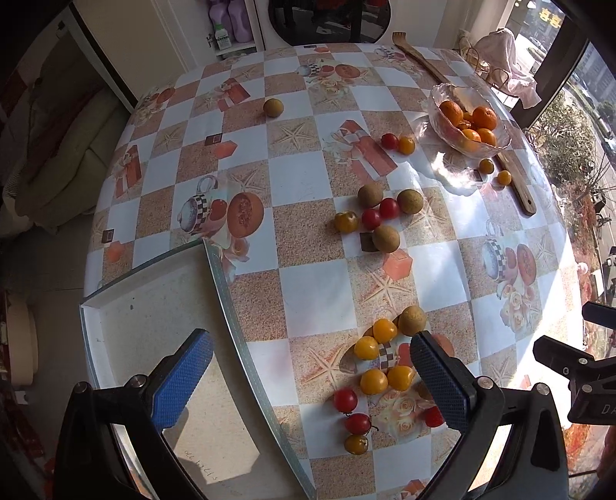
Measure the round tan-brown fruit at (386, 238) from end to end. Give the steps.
True size: about 2.5 cm
Endpoints: (386, 225), (386, 252)
Apparent size = 252 - 225 = 27 px
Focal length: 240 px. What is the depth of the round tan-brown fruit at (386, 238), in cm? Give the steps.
Depth = focal length * true size / apparent size = 240 * 2.5 / 27 = 22.2 cm
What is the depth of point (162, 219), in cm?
24.9
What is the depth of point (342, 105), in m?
0.27
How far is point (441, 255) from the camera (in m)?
0.22
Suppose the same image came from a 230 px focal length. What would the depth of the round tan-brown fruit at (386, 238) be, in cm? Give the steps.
Depth = focal length * true size / apparent size = 230 * 2.5 / 27 = 21.3 cm
